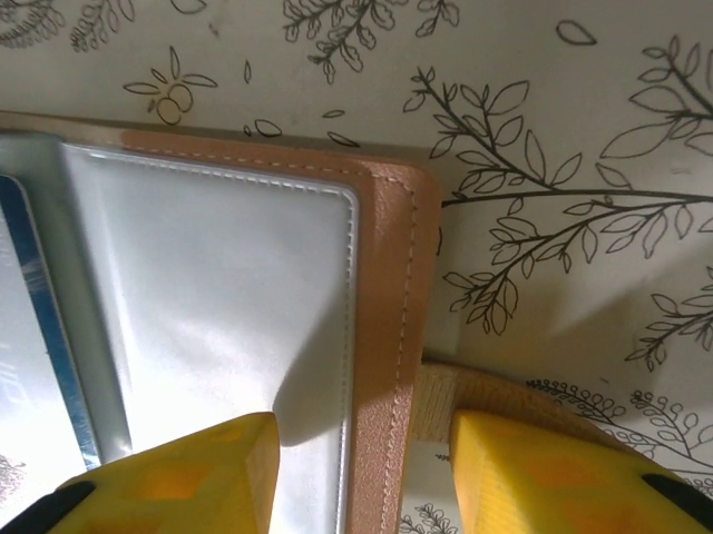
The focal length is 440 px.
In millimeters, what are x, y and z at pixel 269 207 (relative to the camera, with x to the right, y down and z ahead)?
(-16, -11, 79)

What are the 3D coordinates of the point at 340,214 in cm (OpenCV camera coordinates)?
(-0.3, -0.9, 7.5)

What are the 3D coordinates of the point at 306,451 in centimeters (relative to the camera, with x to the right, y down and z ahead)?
(-1.2, 4.3, 10.2)

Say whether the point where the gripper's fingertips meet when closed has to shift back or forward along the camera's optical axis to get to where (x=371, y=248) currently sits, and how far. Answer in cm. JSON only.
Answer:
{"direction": "back", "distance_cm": 1.7}

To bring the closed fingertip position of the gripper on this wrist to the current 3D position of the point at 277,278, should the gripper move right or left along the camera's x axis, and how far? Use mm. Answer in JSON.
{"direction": "left", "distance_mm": 17}

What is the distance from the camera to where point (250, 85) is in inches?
2.96

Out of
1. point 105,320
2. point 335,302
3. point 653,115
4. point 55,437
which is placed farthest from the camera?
point 55,437

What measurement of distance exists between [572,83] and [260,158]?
51 mm

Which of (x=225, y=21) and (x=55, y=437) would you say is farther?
(x=55, y=437)

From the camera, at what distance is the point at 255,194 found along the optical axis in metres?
0.079

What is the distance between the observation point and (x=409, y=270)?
76 millimetres

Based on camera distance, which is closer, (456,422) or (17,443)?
(456,422)

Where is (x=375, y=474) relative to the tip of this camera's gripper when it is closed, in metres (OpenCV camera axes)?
(0.002, 0.011, 0.005)

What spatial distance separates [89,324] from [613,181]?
0.116 meters

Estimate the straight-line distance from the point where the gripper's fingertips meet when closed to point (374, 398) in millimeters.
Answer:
10

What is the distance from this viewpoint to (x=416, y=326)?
80 mm

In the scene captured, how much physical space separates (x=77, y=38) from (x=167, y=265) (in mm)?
46

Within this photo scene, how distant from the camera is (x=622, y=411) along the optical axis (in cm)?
8.2

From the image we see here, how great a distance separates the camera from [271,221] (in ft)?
0.263

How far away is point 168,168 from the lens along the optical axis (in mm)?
82

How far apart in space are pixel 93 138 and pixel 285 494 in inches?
3.72

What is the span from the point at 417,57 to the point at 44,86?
0.076 meters

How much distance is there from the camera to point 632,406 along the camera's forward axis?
8.1 cm

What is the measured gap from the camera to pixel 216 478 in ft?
0.212

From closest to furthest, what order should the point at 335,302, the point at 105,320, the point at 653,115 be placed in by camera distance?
the point at 653,115 → the point at 335,302 → the point at 105,320

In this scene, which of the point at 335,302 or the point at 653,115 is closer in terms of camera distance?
the point at 653,115
